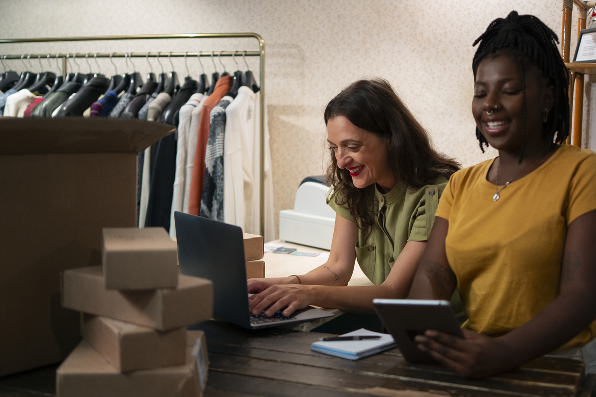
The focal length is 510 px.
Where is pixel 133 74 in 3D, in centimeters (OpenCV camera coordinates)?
(-92, -69, 285)

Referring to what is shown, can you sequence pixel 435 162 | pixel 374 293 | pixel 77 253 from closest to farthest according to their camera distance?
1. pixel 77 253
2. pixel 374 293
3. pixel 435 162

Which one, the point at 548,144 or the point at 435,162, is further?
the point at 435,162

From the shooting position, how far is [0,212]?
0.79 metres

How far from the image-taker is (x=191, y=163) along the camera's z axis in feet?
8.25

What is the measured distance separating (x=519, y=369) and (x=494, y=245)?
0.24 meters

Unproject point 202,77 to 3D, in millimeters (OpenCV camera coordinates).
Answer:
(-518, -655, 2756)

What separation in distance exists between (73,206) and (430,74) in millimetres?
2298

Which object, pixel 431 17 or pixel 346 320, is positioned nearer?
pixel 346 320

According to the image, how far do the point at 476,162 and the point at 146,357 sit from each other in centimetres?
238

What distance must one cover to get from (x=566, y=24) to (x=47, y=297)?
215cm

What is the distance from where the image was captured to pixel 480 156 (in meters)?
2.69

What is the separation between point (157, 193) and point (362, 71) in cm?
131

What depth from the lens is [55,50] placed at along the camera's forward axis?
3.46 metres

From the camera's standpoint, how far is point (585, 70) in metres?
2.16

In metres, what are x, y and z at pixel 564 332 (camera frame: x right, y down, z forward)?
(0.43, 0.21, 0.81)

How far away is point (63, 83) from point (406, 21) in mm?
1977

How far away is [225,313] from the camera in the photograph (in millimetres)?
1041

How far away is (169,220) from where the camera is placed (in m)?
2.54

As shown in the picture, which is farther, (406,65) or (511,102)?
(406,65)

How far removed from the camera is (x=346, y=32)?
9.43 ft

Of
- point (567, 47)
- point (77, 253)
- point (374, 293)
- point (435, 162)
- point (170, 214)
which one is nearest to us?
point (77, 253)

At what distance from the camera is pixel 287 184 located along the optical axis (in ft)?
10.2
